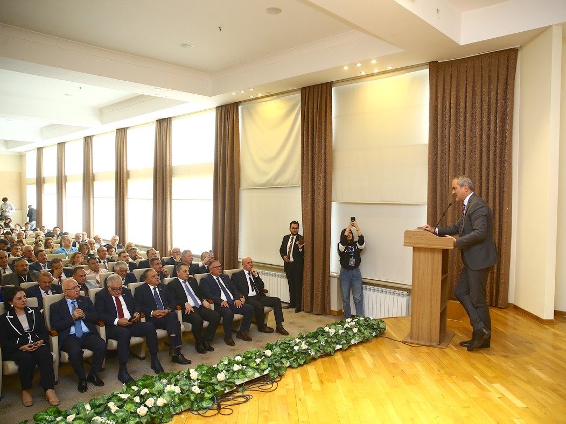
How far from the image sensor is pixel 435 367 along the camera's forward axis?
395 centimetres

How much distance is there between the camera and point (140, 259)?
26.9 feet

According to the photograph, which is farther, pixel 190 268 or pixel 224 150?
pixel 224 150

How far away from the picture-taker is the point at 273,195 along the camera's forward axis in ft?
28.4

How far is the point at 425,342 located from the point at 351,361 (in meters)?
0.84

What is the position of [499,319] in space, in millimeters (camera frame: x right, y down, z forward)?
(2640, 1310, 5174)

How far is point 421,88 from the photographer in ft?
21.0

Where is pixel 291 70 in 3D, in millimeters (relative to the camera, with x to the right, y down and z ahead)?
(137, -2372, 7204)

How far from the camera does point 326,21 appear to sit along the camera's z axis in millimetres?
5949

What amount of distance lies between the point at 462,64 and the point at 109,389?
591cm

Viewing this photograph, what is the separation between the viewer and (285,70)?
7293mm

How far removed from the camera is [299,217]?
820 cm

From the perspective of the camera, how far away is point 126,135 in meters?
12.9

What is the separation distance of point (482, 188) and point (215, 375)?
413 cm

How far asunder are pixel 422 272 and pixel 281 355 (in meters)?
1.64

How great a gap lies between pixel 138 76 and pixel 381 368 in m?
6.47

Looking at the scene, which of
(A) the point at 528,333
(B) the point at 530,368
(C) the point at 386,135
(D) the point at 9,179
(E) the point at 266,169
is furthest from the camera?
(D) the point at 9,179

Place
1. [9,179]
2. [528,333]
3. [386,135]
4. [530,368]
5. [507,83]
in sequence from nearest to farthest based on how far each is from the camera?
[530,368]
[528,333]
[507,83]
[386,135]
[9,179]

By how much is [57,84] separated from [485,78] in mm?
8653

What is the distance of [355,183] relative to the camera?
719cm

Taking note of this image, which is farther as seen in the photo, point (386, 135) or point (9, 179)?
point (9, 179)

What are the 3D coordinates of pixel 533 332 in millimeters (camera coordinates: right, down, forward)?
(2790, 1344, 4704)

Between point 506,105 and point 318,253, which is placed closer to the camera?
point 506,105
